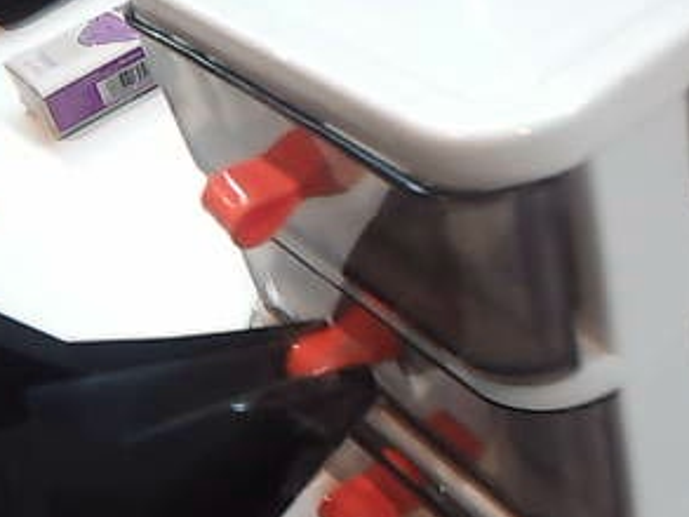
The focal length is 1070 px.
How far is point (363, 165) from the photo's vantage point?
7.03 inches

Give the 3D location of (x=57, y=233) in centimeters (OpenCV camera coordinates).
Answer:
(-12.4, -1.1, 46.0)

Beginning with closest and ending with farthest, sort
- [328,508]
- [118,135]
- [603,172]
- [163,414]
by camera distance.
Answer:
1. [603,172]
2. [163,414]
3. [328,508]
4. [118,135]

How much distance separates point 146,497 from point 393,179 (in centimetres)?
7.8

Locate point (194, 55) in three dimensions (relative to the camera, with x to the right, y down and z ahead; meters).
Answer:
(-0.031, -0.042, 0.220)

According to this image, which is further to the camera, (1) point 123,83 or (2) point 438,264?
(1) point 123,83

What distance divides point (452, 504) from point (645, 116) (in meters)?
0.114

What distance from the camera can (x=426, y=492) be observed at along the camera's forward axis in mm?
251

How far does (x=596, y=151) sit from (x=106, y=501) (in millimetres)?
107

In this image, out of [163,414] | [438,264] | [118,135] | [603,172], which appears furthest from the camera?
[118,135]

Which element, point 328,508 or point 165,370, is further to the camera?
point 328,508

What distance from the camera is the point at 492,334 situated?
7.34 inches

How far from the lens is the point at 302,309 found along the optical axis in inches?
10.36

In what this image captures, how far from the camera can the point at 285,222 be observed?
215 mm

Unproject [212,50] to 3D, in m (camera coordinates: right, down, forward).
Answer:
(-0.026, -0.042, 0.213)

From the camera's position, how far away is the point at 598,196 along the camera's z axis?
16.3cm

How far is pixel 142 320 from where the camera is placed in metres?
0.400

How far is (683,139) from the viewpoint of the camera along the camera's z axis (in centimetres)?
16.9

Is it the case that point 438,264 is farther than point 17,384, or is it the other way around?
point 17,384

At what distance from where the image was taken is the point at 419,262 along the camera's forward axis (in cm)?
19.0

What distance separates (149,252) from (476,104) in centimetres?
28.8

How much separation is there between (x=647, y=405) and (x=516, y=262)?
43mm
